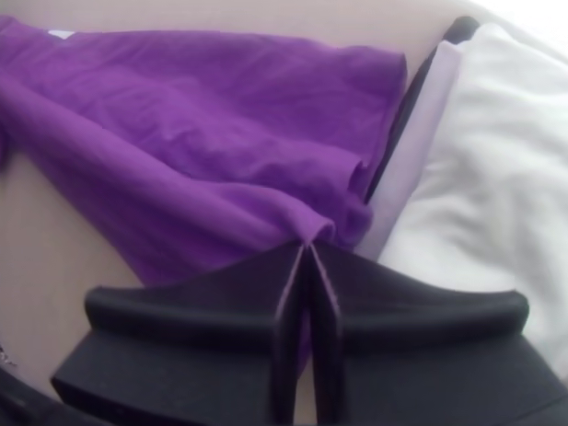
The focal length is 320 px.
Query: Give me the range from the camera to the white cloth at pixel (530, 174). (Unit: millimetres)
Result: 82 mm
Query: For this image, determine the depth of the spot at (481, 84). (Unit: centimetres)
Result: 9.9 cm
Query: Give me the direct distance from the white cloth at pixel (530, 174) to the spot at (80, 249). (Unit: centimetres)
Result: 36.0 cm
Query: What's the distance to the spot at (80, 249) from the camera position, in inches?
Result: 11.0 in
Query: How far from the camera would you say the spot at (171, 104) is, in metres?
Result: 0.195 m
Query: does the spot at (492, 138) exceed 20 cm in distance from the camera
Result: No
